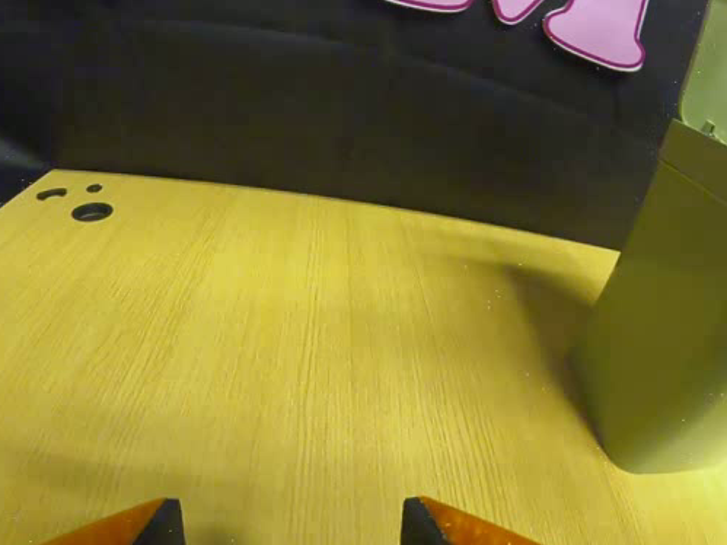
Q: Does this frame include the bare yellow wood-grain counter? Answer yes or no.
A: yes
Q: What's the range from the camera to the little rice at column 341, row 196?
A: I don't see the little rice anywhere in the frame.
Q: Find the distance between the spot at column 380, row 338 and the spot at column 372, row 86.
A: As the crow flies, the spot at column 380, row 338 to the spot at column 372, row 86 is 32.4 centimeters.
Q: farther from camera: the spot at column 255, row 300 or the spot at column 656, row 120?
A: Comparing the spot at column 255, row 300 with the spot at column 656, row 120, the object at greater depth is the spot at column 656, row 120.
